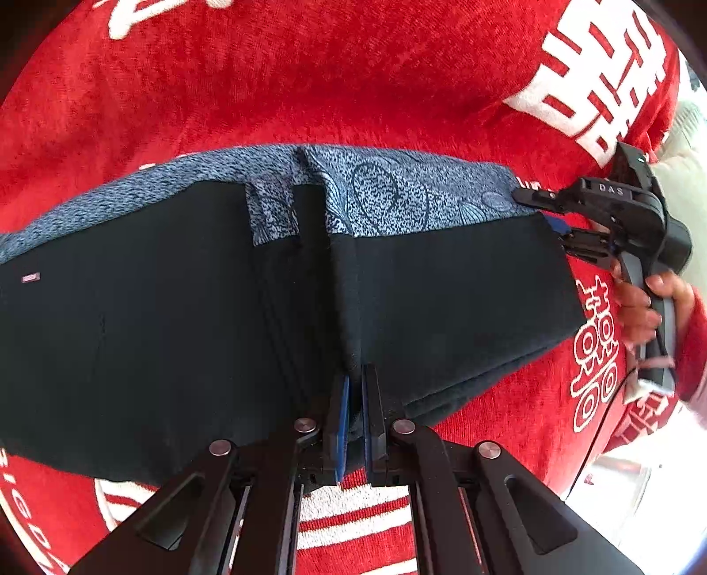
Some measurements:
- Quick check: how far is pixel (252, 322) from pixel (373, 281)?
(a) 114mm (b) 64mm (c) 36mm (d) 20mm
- b
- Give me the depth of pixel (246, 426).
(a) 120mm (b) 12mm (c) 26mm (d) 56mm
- a
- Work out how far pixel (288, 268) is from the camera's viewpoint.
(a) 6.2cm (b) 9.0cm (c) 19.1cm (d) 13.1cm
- d
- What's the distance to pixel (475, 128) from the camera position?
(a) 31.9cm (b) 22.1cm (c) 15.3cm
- b
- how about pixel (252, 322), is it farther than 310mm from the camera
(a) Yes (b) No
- b
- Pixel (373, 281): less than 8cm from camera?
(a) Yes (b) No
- b
